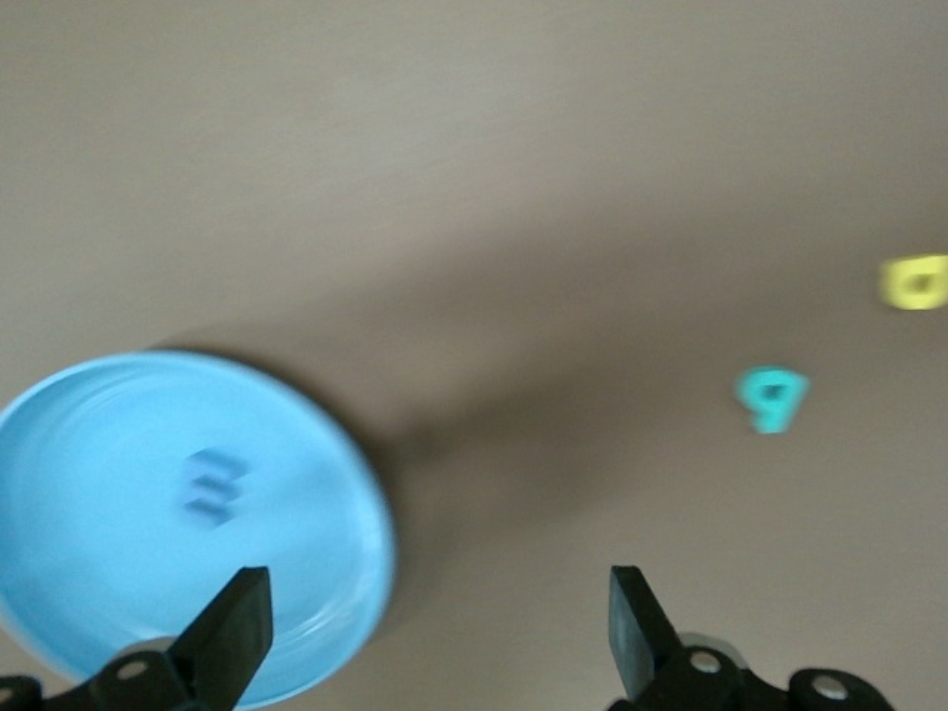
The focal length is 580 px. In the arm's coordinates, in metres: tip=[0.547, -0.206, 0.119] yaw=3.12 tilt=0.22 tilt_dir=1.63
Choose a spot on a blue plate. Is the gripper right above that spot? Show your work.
Blue plate: at (88, 563)
Where the gripper would land: (452, 411)
Offset right in the image ≈ -0.189 m
Offset up in the image ≈ -0.075 m
Image right, in the arm's axes = (cos(yaw), sin(yaw)) = (cos(3.12), sin(3.12)) = (-1.000, 0.022)
Image up, in the arm's axes = (-sin(yaw), cos(yaw)) = (-0.022, -1.000)
Move = offset right × image right + offset up × image up = -0.189 × (-1.000, 0.022) + (-0.075) × (-0.022, -1.000) = (0.191, 0.071) m
New position = tip + move = (0.547, -0.206) + (0.191, 0.071) = (0.738, -0.135) m
Length of the move = √(0.191² + 0.071²) = 0.204 m
Lined up (within 0.02 m)? 0.204 ≥ 0.02, so no
